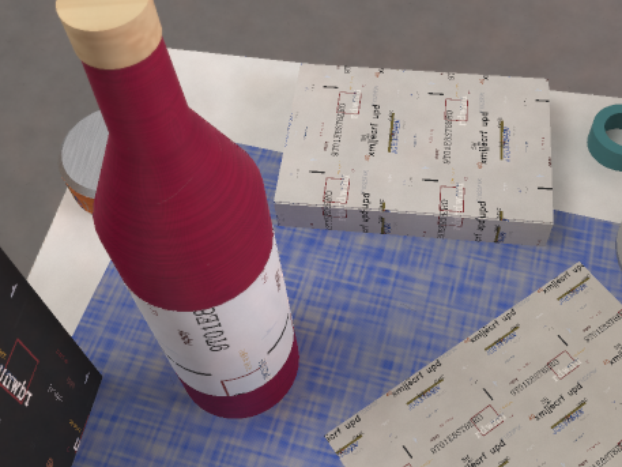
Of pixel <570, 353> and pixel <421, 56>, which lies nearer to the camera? pixel <570, 353>
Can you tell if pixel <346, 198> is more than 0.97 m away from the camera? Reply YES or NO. NO
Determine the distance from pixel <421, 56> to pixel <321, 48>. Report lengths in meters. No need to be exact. 0.23
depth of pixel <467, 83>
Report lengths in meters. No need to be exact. 0.58
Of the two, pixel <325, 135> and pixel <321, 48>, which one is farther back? pixel <321, 48>
